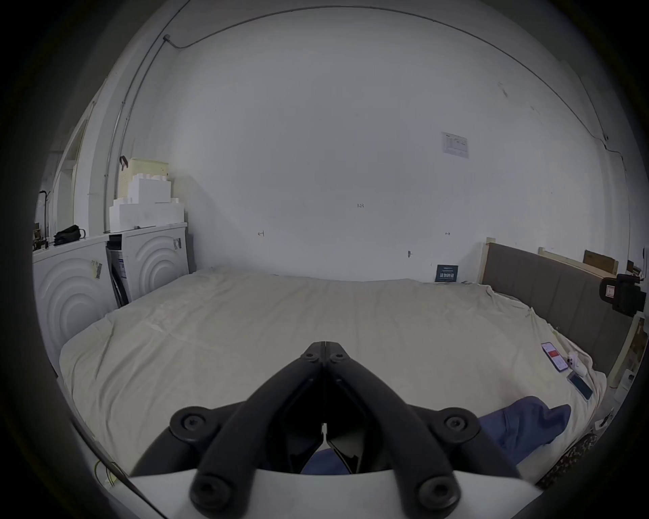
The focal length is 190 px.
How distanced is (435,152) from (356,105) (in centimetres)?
59.5

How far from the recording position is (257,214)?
47.03 inches

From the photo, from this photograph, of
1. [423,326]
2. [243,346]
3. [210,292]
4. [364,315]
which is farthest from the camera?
[210,292]

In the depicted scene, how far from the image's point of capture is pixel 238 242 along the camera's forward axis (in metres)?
1.249

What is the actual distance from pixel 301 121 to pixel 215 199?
2.634 feet

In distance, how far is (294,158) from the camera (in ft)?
3.585

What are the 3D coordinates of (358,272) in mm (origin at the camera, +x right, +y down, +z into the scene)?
(215, 78, 1210)

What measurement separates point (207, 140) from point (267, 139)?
1.776 ft

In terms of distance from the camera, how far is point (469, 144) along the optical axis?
3.070ft

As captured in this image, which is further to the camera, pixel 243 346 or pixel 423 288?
pixel 423 288

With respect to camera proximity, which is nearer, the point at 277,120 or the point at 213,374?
the point at 213,374

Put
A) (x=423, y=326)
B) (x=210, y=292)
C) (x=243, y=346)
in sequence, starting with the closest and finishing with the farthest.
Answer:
1. (x=243, y=346)
2. (x=423, y=326)
3. (x=210, y=292)

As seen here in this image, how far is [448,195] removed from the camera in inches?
41.20

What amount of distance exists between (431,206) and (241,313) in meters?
1.211

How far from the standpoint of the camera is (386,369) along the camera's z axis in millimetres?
432

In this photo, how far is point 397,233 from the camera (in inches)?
44.78

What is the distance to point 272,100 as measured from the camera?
0.999 metres

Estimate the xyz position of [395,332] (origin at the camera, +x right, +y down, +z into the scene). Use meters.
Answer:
(0.242, 0.247, 0.600)

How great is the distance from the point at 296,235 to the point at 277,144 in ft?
2.042

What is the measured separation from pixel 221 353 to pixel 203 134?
1554 millimetres

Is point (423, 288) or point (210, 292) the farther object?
point (423, 288)

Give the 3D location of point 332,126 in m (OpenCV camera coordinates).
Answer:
(0.044, -0.844, 1.022)

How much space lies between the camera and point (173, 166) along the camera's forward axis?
3.826 feet
